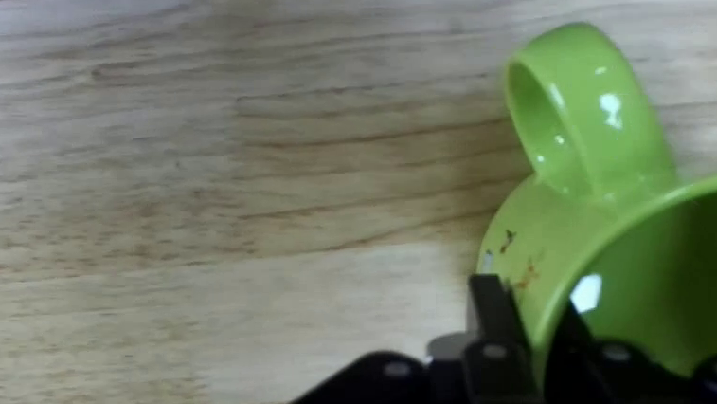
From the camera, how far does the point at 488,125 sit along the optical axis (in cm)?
21.9

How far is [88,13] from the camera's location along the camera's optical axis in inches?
8.67

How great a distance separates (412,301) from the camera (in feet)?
0.75

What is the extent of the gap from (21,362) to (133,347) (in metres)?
0.04

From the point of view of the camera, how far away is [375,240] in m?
0.23

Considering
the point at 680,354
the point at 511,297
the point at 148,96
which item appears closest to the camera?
the point at 511,297

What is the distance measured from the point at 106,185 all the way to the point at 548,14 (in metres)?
0.15

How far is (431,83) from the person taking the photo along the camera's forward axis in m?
0.22

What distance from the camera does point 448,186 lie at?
223 millimetres

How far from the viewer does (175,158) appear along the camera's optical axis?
225 mm

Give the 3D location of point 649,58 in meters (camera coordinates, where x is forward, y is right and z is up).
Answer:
(0.214, 0.090, 0.045)

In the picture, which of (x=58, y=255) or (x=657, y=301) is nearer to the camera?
(x=657, y=301)

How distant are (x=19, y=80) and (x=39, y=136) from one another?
1.8 cm

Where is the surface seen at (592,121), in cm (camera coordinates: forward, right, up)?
(14.2, 4.8, 1.6)

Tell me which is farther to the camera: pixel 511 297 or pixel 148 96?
pixel 148 96

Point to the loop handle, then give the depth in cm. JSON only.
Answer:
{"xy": [619, 113], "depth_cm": 14.3}

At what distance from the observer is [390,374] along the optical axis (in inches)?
4.60

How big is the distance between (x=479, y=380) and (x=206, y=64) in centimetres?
14.5
